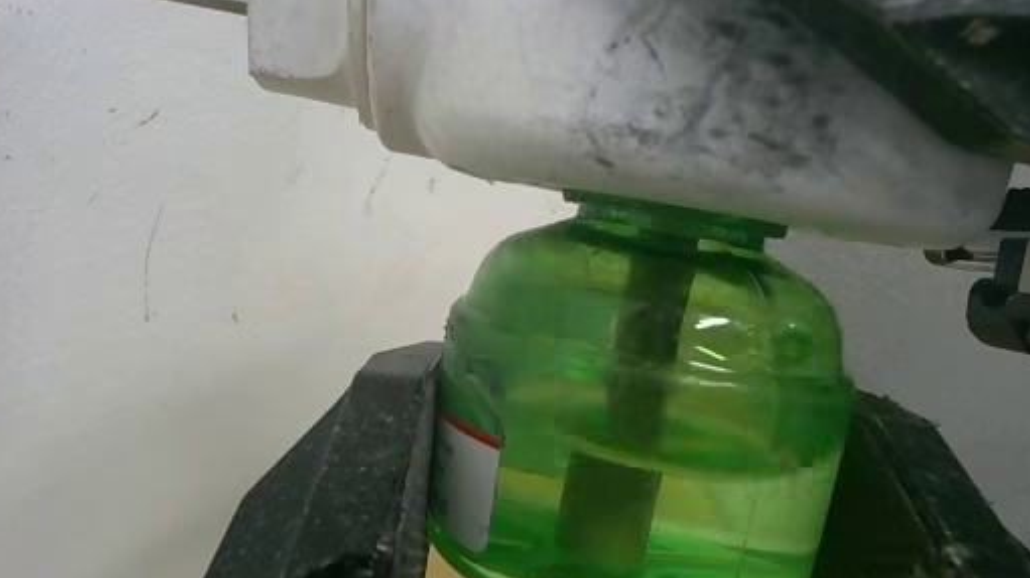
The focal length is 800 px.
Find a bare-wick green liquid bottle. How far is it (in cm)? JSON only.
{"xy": [646, 387], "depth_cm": 6.8}
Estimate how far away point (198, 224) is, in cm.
21.0
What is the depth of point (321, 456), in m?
0.073
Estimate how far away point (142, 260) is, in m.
0.199
